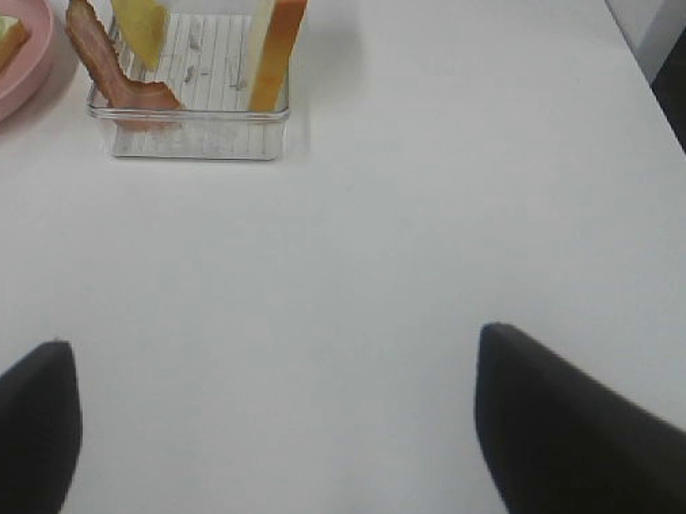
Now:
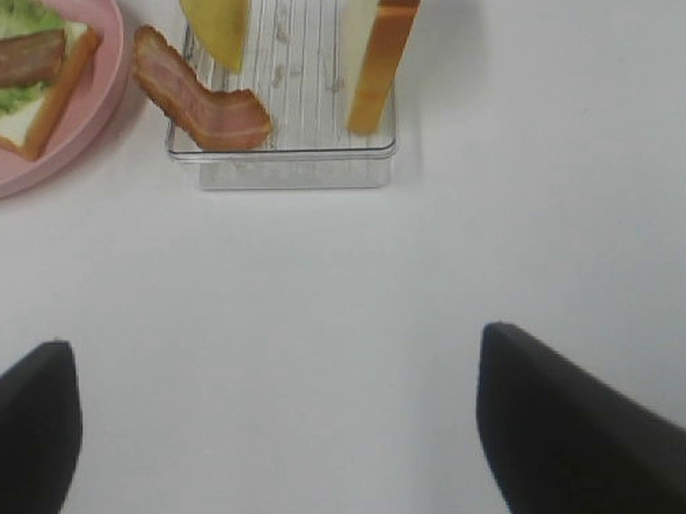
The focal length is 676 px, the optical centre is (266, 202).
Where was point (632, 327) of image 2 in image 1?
[474, 266]
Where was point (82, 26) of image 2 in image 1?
[13, 19]
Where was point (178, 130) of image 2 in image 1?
[99, 95]
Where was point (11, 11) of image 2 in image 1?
out of view
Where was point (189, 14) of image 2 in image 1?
[115, 8]
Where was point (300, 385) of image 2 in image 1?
[196, 310]
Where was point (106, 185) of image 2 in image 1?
[24, 150]
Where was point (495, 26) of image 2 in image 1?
[372, 51]
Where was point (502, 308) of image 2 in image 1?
[372, 252]
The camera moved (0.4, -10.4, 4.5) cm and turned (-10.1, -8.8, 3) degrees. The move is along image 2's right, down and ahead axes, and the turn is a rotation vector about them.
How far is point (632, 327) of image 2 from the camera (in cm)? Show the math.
Same point in image 1: (474, 266)
Lens distortion: small
Corrected for the turn = (474, 266) rotated by (10.1, 8.8, -3) degrees = (595, 132)
Parallax in y = 132 - 327 = -195 px
Pixels from centre = 132 - 202 = -70 px
Depth = (focal length × move down - pixels from centre × move ahead) / parallax = (676 × (-10.4) - (-70) × 4.5) / (-195) = (-7030.4 - (-315)) / (-195) = -6715.4 / (-195) = 34.4 cm
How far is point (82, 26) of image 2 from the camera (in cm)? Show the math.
Same point in image 1: (13, 19)
Lens distortion: small
Corrected for the turn = (13, 19) rotated by (10.1, 8.8, -3) degrees = (102, -93)
Parallax in y = -93 - 26 = -119 px
Pixels from centre = -93 - 202 = -295 px
Depth = (focal length × move down - pixels from centre × move ahead) / parallax = (676 × (-10.4) - (-295) × 4.5) / (-119) = (-7030.4 - (-1327.5)) / (-119) = -5702.9 / (-119) = 47.9 cm
